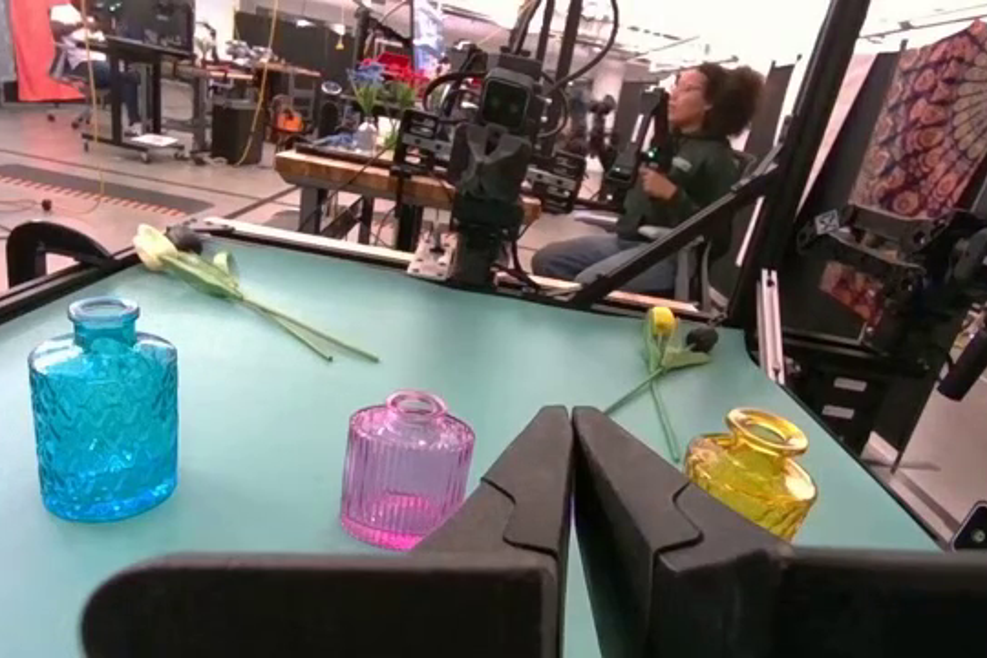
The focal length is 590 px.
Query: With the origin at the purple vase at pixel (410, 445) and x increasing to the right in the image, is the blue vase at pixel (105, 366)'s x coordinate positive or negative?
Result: Negative.
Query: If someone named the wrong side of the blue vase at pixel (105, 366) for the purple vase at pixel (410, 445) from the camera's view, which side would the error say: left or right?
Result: Left.
